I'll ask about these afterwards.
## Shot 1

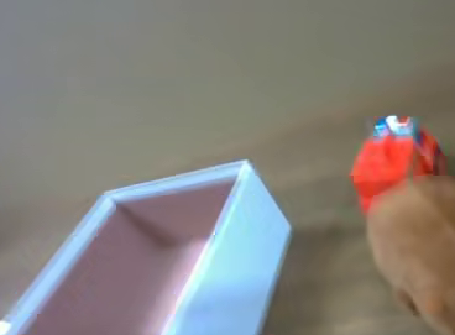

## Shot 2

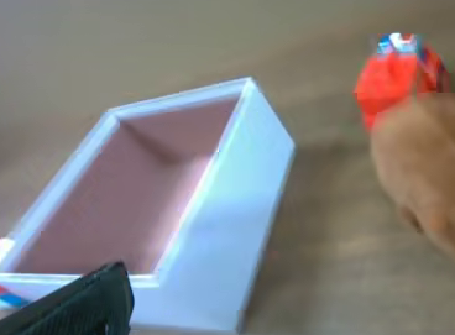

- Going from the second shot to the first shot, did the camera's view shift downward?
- no
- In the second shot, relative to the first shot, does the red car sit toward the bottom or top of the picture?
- top
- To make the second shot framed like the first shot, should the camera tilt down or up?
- up
